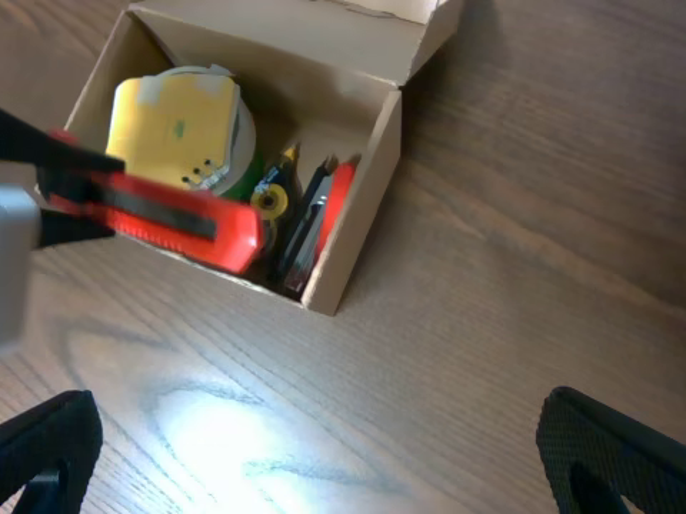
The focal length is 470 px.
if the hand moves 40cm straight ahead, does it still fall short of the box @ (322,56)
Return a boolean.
false
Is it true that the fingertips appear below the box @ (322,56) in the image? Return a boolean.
true
